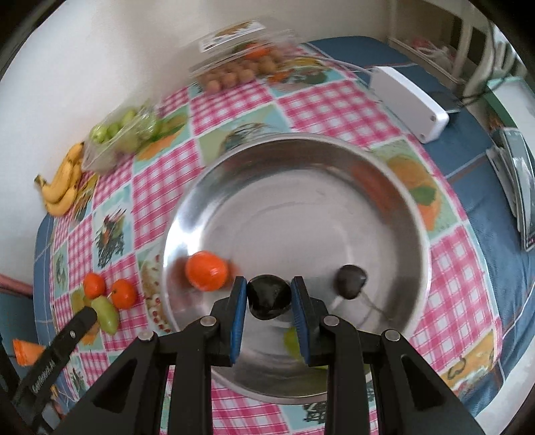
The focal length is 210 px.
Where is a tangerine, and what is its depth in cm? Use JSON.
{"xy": [206, 270], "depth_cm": 15.9}
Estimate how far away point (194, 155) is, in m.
0.241
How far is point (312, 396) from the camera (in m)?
0.109
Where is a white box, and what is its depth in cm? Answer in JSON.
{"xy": [406, 100], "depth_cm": 16.2}
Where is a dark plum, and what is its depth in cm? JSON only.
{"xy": [268, 296], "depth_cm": 11.0}
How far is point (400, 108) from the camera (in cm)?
17.9
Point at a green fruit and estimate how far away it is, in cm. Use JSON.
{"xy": [291, 341], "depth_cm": 13.3}
